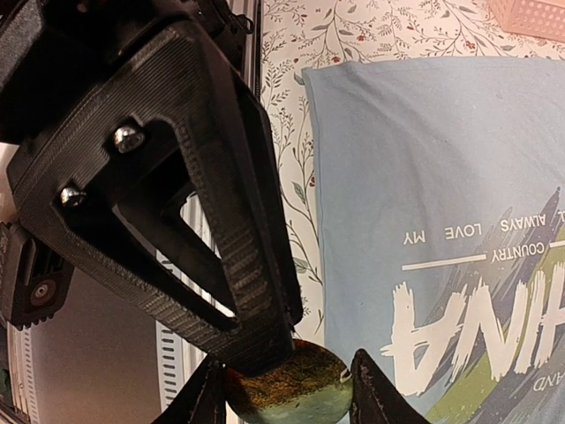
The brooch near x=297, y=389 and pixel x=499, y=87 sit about 42 centimeters from each other.
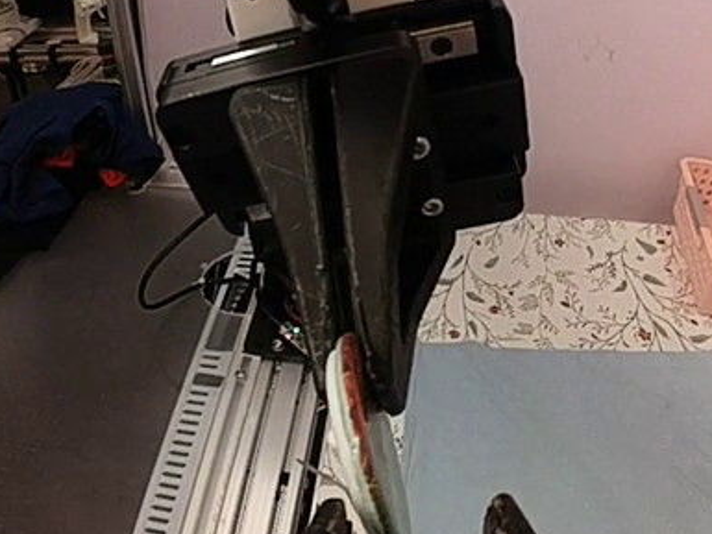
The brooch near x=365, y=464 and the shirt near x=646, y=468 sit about 50 centimeters from each other.
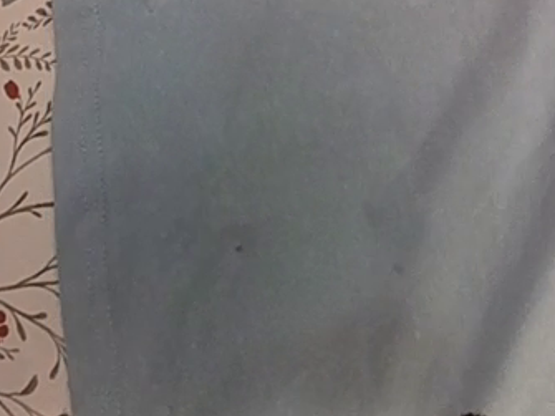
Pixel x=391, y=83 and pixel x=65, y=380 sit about 16 centimeters from each other.
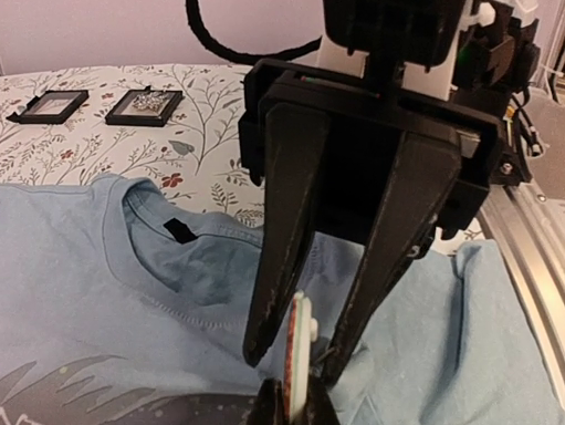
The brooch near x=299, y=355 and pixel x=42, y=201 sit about 28 centimeters from each other.
